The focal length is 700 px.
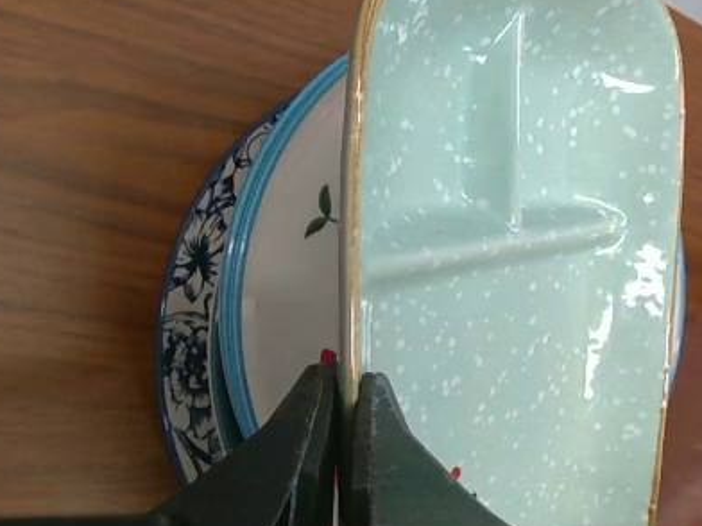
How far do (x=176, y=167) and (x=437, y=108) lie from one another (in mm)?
117

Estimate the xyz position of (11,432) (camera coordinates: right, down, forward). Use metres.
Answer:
(-0.107, 0.053, 0.223)

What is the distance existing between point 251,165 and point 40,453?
11.6 centimetres

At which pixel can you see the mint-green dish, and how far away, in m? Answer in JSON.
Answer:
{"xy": [518, 247], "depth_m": 0.182}

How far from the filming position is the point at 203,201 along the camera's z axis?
0.742ft

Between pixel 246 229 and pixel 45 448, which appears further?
pixel 45 448

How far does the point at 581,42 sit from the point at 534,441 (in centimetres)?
11.0

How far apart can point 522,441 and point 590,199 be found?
72 millimetres

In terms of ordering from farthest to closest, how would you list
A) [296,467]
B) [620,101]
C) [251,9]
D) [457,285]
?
[251,9], [620,101], [457,285], [296,467]

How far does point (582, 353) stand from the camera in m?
0.20

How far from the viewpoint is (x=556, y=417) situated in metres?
0.20

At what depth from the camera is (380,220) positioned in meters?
0.16

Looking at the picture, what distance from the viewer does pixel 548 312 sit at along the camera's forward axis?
7.62 inches

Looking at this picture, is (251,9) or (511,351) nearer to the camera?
(511,351)

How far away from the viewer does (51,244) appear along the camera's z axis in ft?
0.76

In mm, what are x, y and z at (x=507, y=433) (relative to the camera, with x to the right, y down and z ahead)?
(43, 47, 188)

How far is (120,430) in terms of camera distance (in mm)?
238

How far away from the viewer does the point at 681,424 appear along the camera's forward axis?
1.208 feet
